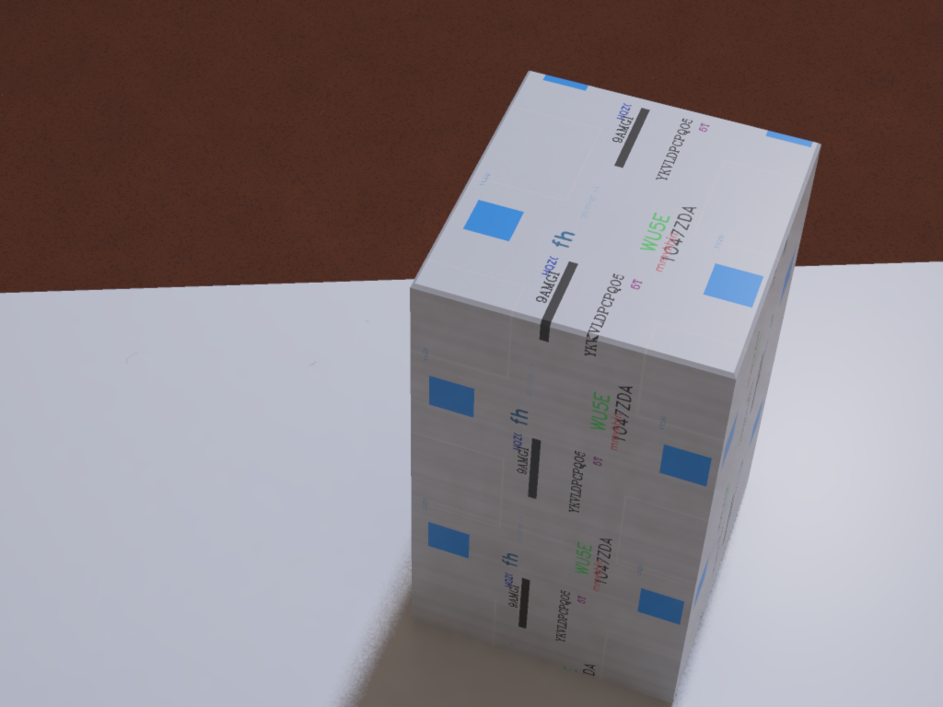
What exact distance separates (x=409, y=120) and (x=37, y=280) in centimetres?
34.9

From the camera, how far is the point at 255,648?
453 mm

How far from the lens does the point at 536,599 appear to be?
1.420ft

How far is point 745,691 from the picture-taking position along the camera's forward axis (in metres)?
0.447

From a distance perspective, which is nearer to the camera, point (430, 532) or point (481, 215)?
point (481, 215)

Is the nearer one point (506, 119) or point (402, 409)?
point (506, 119)

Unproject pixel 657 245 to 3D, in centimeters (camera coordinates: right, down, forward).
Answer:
(3.8, -2.2, 37.8)

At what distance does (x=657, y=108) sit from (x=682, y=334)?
68mm

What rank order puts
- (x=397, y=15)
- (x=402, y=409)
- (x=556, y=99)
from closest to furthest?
(x=556, y=99) < (x=402, y=409) < (x=397, y=15)

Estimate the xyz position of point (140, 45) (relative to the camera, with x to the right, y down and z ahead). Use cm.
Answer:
(-29.5, -27.5, 162.8)

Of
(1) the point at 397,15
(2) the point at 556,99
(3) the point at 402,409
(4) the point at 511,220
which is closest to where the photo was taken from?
(4) the point at 511,220

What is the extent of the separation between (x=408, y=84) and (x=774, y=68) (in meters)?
0.327

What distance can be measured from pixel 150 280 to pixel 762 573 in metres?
1.024

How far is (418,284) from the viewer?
0.369 meters

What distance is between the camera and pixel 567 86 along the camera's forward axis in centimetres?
41.1

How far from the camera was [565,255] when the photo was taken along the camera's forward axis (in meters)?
0.375

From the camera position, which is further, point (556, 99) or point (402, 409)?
point (402, 409)

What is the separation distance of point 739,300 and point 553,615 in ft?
0.344

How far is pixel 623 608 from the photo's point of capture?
423 millimetres

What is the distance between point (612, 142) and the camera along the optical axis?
0.399 m

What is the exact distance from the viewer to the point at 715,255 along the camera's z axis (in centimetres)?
37.6

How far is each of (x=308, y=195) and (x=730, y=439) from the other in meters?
1.143

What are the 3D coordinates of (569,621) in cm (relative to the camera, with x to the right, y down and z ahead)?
(2.3, 6.4, 43.4)
